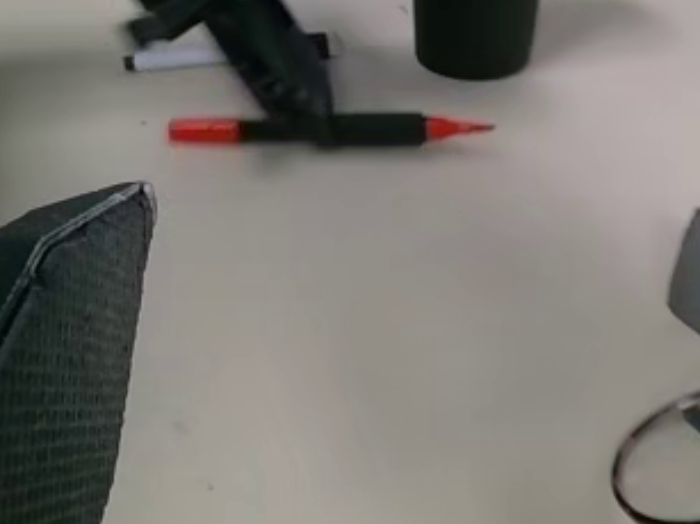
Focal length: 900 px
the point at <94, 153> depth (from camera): 37.8 cm
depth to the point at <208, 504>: 23.7 cm
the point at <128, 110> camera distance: 40.9 cm
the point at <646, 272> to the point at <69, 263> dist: 26.3 cm
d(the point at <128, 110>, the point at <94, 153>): 4.0 cm
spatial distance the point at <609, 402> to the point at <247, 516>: 10.6 cm
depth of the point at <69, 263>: 7.8 cm
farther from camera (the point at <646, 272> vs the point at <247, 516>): the point at <646, 272>
